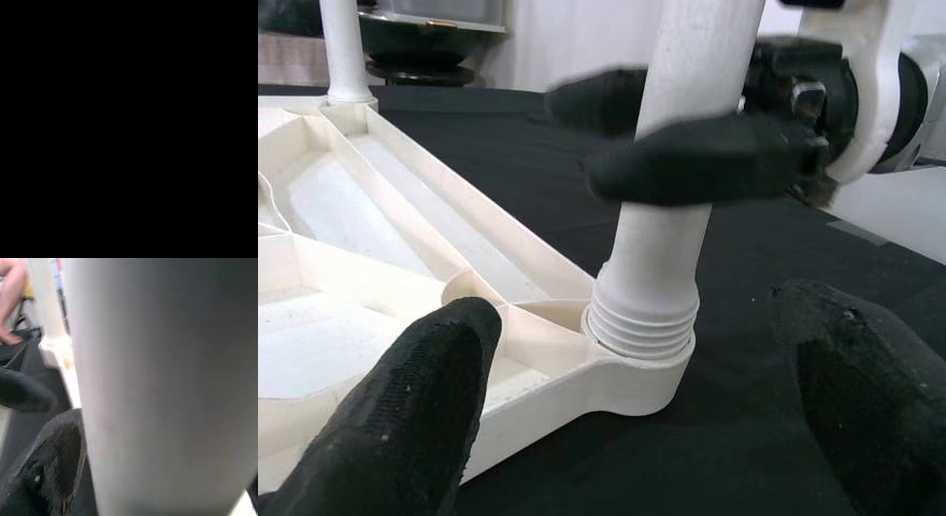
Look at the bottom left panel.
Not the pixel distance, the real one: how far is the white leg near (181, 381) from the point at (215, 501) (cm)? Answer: Roughly 4.0 cm in a straight line.
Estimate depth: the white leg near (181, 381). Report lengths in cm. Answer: Depth: 4.7 cm.
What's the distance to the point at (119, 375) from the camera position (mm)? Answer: The depth is 51 mm.
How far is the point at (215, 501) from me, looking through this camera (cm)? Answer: Around 6.2 cm.
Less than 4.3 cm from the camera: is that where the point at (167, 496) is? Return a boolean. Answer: False
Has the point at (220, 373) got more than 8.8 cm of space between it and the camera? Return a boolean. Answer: False
